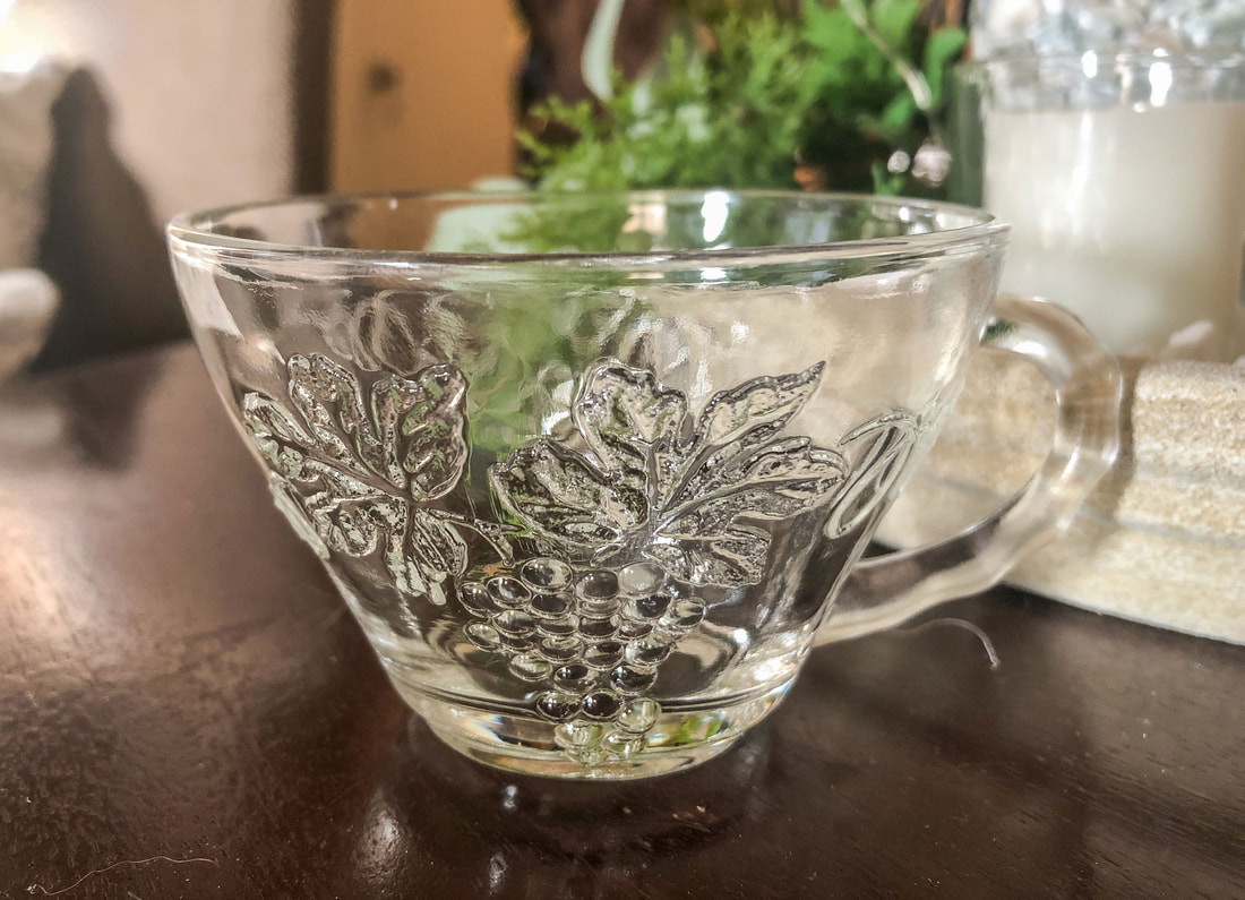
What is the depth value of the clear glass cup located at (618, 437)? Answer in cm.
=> roughly 13.1 cm
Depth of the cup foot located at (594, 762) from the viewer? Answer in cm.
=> roughly 15.1 cm
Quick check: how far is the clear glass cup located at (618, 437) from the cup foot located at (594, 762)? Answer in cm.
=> roughly 4.0 cm
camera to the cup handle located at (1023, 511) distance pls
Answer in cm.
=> roughly 16.9 cm
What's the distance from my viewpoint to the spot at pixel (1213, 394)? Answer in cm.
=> roughly 16.8 cm
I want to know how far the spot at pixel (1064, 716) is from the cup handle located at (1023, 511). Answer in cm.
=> roughly 2.5 cm
